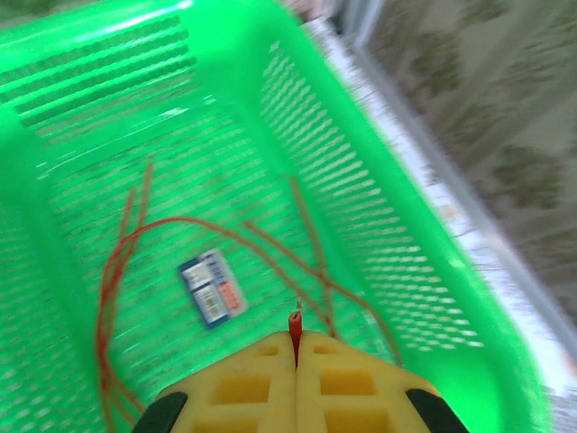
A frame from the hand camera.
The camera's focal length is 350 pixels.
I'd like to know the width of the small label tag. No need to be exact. roughly 34 millimetres
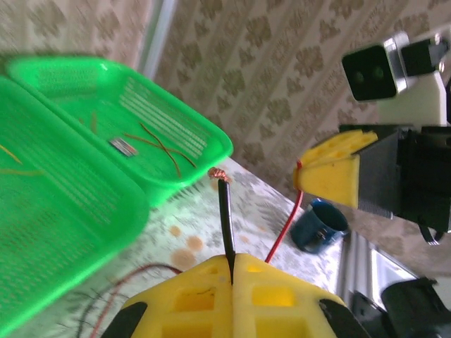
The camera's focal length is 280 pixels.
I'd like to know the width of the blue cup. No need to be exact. roughly 77 millimetres
